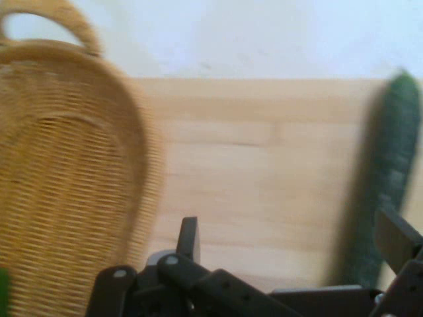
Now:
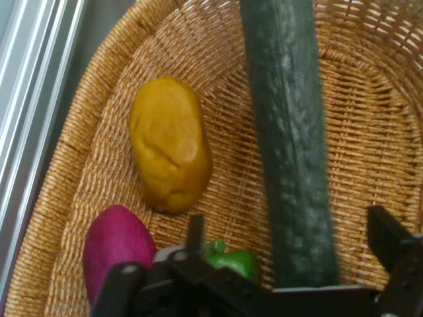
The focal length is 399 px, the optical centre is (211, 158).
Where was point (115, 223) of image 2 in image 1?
out of view
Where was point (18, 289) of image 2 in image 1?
out of view
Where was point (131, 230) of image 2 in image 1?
out of view
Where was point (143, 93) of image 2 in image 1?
out of view
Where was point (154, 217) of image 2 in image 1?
out of view
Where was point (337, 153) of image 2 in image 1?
[75, 191]
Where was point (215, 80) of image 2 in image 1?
out of view
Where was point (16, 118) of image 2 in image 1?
out of view
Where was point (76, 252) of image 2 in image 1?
out of view
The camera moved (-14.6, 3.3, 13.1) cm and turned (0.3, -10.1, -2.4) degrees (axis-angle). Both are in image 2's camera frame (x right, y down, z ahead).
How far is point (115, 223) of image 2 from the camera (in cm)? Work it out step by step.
Match in image 1: out of view, so can't triangulate
Depth ≈ 25.0 cm
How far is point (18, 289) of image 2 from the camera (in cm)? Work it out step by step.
Match in image 1: out of view, so can't triangulate
Depth ≈ 23.5 cm
